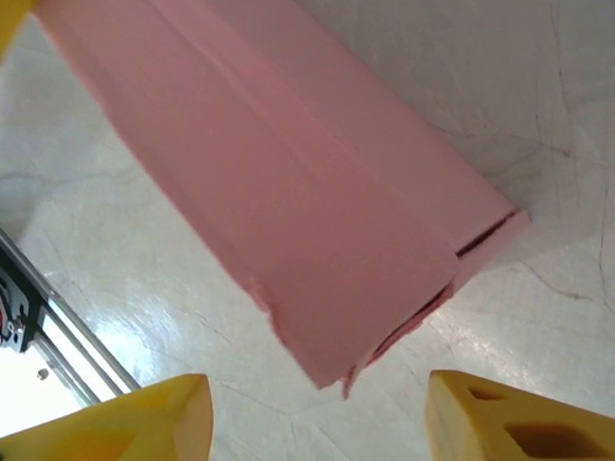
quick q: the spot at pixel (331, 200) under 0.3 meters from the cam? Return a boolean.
True
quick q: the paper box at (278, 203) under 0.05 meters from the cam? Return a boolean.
False
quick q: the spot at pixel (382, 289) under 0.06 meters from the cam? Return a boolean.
False
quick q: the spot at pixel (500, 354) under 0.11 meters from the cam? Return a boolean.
False
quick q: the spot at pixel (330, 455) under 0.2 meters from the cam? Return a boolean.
False
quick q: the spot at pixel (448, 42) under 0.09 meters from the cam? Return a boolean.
False
